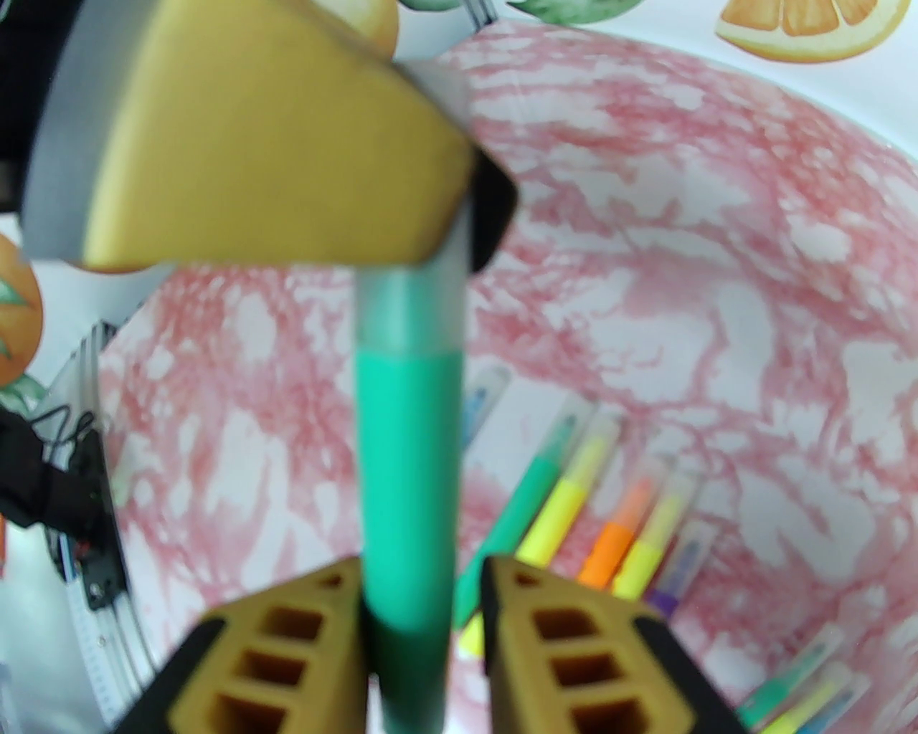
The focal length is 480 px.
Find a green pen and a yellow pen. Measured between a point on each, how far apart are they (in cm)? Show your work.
Green pen: at (409, 310), depth ≈ 5.4 cm
Yellow pen: at (645, 556), depth ≈ 17.3 cm
Gap in the image plane ≈ 13.2 cm
Depth gap = 17.3 - 5.4 = 11.9 cm
Total distance = √(gap in the image plane² + depth gap²) = √(13.2² + 11.9²) = 17.8 cm
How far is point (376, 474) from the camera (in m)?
0.06
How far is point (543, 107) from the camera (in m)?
0.38
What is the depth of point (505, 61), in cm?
46.0
